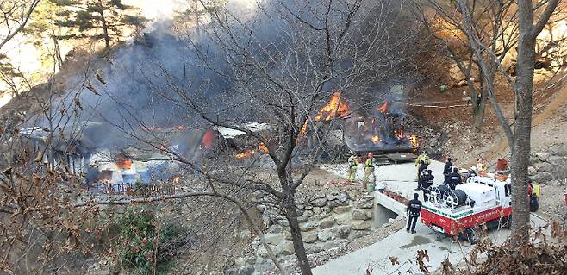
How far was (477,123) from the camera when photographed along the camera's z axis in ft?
70.4

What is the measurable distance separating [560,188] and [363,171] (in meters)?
7.74

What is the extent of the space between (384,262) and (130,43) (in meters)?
23.5

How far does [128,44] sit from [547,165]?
83.0 feet

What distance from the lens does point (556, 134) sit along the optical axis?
61.9ft

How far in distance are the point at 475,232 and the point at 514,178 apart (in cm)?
188

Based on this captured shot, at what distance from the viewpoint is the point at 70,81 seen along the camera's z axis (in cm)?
2000

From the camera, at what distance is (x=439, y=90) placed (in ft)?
83.8

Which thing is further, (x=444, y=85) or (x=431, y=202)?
(x=444, y=85)

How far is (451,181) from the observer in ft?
45.0

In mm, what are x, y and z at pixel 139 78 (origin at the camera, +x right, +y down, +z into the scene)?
(-9050, -3728, 25250)

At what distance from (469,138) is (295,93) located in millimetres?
17839

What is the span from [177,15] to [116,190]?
14632mm

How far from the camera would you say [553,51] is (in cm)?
2297

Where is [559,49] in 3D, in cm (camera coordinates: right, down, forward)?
(1573, -501, 2294)

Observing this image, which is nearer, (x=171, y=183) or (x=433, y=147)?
(x=171, y=183)

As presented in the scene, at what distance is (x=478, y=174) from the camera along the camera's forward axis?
14906 millimetres

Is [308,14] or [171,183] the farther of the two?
[171,183]

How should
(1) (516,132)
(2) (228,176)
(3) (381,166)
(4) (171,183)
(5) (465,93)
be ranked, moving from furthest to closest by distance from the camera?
(5) (465,93), (3) (381,166), (4) (171,183), (2) (228,176), (1) (516,132)

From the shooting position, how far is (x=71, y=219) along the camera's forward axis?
3.61m

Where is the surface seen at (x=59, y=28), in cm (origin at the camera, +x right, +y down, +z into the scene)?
(-1412, -685, 2542)

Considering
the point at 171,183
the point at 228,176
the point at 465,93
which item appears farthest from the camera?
the point at 465,93

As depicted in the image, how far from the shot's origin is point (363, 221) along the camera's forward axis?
1591 cm
